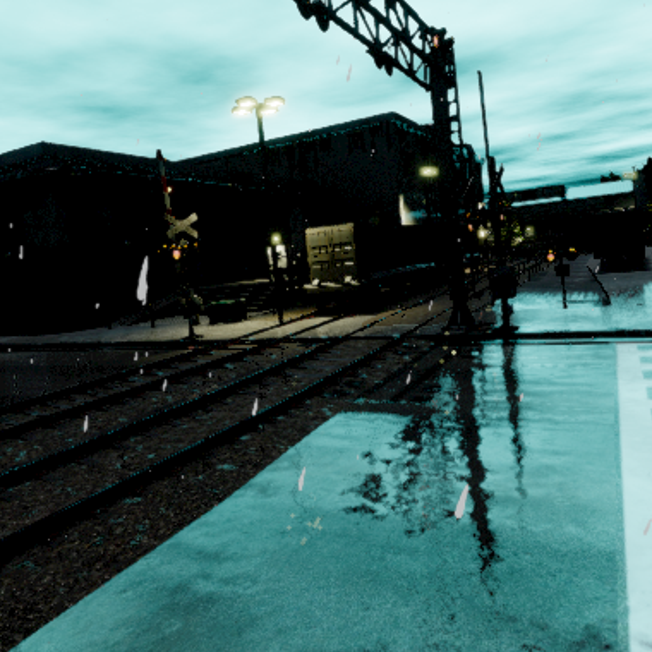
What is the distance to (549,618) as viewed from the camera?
462 centimetres

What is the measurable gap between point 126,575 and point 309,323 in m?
17.8

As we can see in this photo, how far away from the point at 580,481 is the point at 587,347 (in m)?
8.45

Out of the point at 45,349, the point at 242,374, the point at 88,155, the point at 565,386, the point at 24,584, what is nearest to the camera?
the point at 24,584

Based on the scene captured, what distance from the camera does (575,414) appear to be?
9387mm

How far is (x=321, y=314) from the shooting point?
26291mm

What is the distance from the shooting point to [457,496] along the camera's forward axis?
22.5ft

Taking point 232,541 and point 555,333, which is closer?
point 232,541

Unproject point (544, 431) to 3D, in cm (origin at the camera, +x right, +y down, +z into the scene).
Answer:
(339, 160, 874)

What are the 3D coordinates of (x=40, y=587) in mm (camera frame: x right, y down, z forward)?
(-2816, 2551, 5591)

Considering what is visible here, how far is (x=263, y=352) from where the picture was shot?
58.0 feet

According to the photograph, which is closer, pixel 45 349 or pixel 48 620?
pixel 48 620

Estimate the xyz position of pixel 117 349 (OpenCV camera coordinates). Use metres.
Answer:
(-8.77, 0.91, 23.08)

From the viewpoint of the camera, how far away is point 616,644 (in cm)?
428

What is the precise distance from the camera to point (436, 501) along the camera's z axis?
6783mm

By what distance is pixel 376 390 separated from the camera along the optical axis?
40.2 ft

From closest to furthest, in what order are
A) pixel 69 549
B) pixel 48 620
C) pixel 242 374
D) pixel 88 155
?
pixel 48 620 → pixel 69 549 → pixel 242 374 → pixel 88 155

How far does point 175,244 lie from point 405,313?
9.72 meters

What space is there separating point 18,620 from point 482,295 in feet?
80.8

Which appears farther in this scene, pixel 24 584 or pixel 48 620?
pixel 24 584

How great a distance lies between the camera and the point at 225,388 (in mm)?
12578

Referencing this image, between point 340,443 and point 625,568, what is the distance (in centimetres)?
466

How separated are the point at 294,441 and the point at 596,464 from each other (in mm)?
4528
